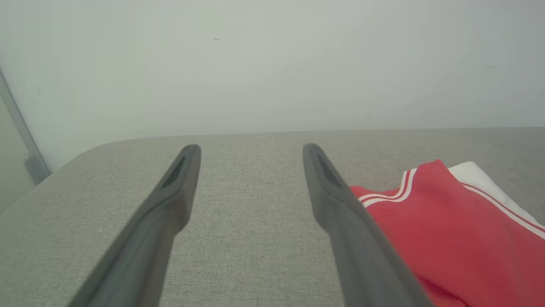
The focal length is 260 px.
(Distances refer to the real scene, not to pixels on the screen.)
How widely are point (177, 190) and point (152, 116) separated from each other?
69.8 centimetres

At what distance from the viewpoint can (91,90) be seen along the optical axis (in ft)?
2.156

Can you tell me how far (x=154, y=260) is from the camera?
0.066m

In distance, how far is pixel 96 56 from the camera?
608mm

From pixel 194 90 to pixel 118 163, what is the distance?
11.67 inches

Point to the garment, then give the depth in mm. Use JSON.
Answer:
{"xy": [474, 247], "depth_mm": 180}

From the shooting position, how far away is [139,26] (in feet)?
1.876

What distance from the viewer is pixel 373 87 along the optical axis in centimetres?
64.4

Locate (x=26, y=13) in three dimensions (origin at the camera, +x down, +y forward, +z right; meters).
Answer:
(-0.342, 0.552, -0.606)

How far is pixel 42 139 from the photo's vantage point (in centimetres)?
74.3

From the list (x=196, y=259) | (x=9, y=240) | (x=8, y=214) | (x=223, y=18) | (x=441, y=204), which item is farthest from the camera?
(x=223, y=18)

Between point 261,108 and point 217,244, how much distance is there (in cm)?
46.2

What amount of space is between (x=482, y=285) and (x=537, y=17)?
2.374 ft

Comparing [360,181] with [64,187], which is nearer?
[360,181]

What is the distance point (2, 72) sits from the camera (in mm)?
629

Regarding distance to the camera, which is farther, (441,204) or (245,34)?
(245,34)

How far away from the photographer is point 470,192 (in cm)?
22.6

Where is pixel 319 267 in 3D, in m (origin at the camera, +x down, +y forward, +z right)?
(0.104, 0.244, 0.043)
